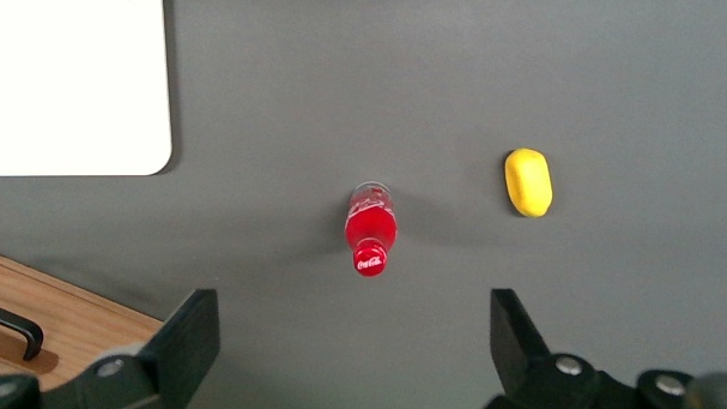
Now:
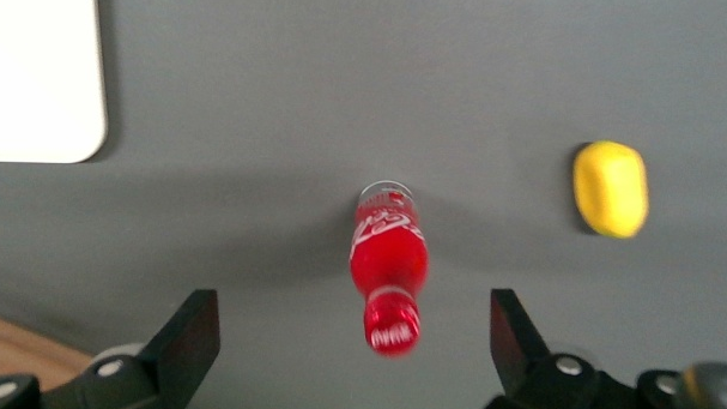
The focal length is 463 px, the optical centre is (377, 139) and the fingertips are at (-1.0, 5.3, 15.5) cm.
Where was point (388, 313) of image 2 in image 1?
[367, 250]
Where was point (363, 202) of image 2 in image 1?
[354, 195]
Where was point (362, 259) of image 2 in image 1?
[352, 226]
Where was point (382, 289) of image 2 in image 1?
[364, 239]
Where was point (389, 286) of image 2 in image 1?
[369, 237]
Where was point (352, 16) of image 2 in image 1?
[343, 67]
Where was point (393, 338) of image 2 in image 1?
[370, 264]
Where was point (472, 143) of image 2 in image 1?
[431, 153]
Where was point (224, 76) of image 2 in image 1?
[255, 111]
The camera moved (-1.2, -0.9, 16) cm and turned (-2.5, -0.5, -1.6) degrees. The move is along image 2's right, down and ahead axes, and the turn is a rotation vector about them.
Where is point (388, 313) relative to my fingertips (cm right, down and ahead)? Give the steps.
In image 1: (367, 250)
Lens distortion: small
With the camera's turn undone = (367, 250) rotated by (2.5, 0.5, 1.6) degrees = (368, 229)
Disparity in y = 229 - 313 = -84 px
Pixels from centre = 229 - 139 = 90 px
Depth = (focal length * move down - pixels from centre * move ahead) / disparity = (463 * (-0.9) - 90 * 16) / (-84) = (-416.7 - 1440) / (-84) = -1856.7 / (-84) = 22.1 cm
Right of the camera = (x - centre x) * depth / focal length = (388 - 377) * 22.1 / 463 = 0.5 cm
Down from the camera = (y - centre y) * depth / focal length = (313 - 139) * 22.1 / 463 = 8.3 cm
Offset = (right, down, depth) - fingertips = (0.5, 8.3, 22.1) - (-1.0, 5.3, 15.5) = (1.5, 3.0, 6.6) cm
Is that point where the fingertips would close? no
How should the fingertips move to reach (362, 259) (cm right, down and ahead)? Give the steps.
In image 1: (352, 226)
Lens distortion: small
With the camera's turn undone = (352, 226) rotated by (2.5, 0.5, 1.6) degrees = (354, 205)
Disparity in y = 205 - 259 = -54 px
Pixels from centre = 205 - 139 = 66 px
Depth = (focal length * move down - pixels from centre * move ahead) / disparity = (463 * (-0.9) - 66 * 16) / (-54) = (-416.7 - 1056) / (-54) = -1472.7 / (-54) = 27.3 cm
Right of the camera = (x - centre x) * depth / focal length = (362 - 377) * 27.3 / 463 = -0.9 cm
Down from the camera = (y - centre y) * depth / focal length = (259 - 139) * 27.3 / 463 = 7.1 cm
Offset = (right, down, depth) - fingertips = (-0.9, 7.1, 27.3) - (-1.0, 5.3, 15.5) = (0.1, 1.8, 11.8) cm
Is that point where the fingertips would close? no
